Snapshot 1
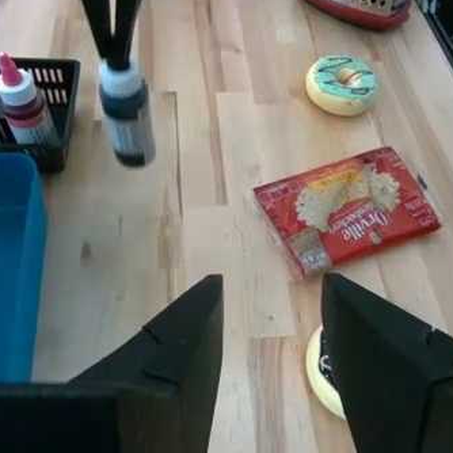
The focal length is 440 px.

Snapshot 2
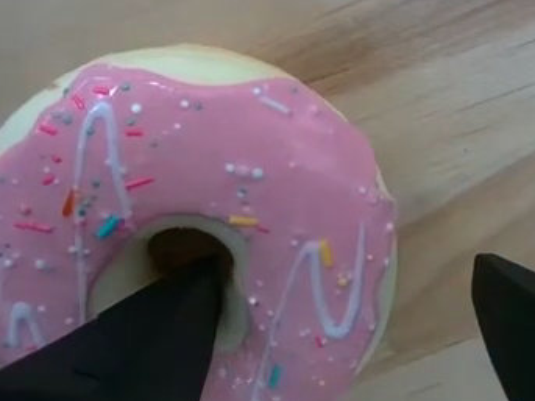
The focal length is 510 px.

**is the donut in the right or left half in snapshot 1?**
right

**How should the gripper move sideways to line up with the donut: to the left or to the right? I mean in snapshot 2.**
left

